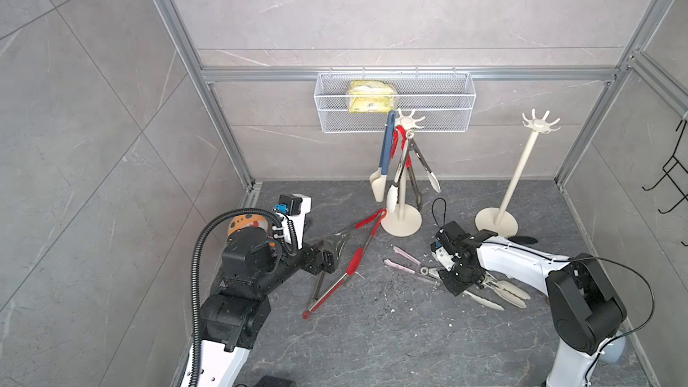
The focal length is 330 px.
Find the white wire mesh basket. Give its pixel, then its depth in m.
(363, 101), 0.875 m
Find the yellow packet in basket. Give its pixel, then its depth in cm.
(366, 96), 88.8 cm
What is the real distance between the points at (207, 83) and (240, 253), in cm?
71.7
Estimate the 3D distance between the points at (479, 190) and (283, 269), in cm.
85.4
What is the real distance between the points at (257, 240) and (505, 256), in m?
0.437
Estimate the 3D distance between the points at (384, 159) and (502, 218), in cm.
47.2
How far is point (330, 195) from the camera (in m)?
1.191
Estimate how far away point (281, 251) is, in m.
0.559
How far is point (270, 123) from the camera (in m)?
1.082
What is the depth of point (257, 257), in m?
0.481
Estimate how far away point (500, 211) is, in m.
1.044
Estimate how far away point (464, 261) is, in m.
0.709
